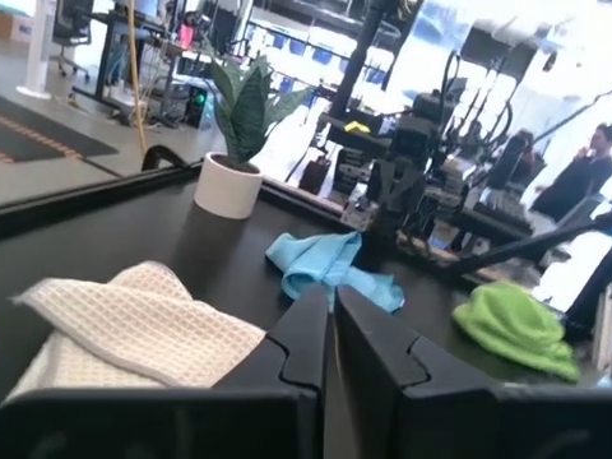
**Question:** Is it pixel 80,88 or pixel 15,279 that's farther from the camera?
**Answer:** pixel 80,88

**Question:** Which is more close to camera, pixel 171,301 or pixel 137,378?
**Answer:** pixel 137,378

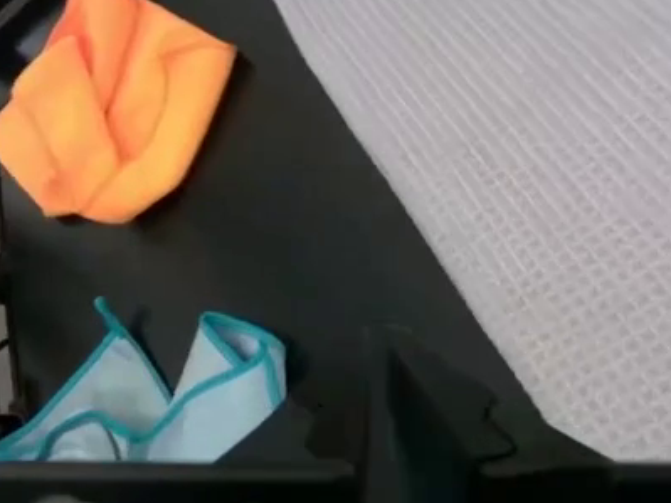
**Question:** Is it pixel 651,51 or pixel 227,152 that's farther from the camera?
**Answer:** pixel 227,152

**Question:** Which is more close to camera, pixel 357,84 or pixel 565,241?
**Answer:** pixel 565,241

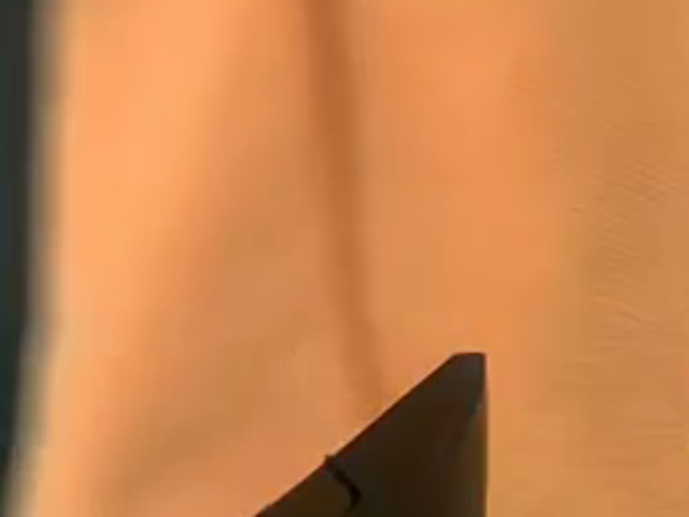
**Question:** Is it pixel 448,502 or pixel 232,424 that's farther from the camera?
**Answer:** pixel 232,424

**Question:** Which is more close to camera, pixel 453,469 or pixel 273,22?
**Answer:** pixel 453,469

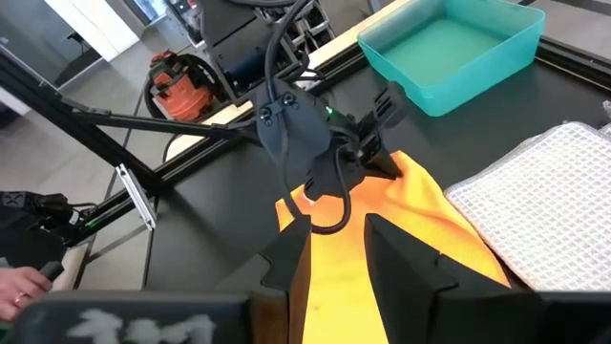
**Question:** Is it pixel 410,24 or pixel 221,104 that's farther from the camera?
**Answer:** pixel 221,104

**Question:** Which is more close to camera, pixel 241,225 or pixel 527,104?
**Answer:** pixel 527,104

